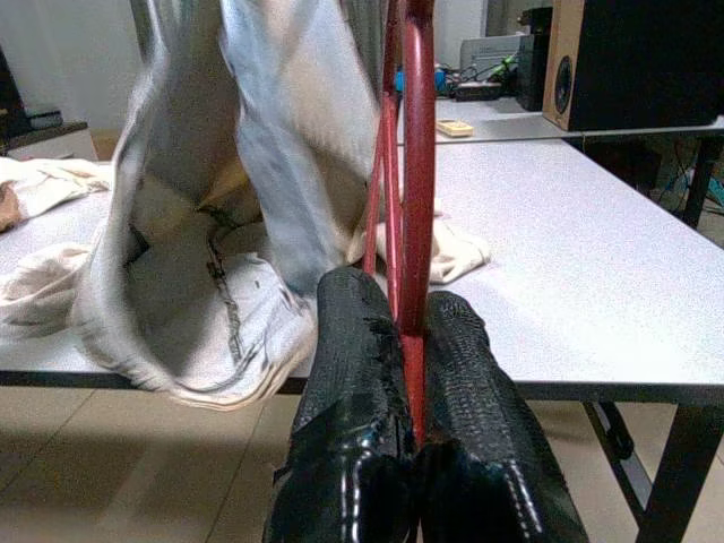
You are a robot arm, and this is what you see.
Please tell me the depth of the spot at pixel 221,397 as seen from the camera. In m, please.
Maybe 0.291 m.
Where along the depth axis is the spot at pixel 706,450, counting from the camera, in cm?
Looks like 37.5 cm.
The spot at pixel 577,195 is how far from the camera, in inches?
About 22.7 in from the camera.
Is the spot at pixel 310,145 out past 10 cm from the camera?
yes
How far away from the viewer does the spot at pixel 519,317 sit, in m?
Its depth is about 0.351 m.
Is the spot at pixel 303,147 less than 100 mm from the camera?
no
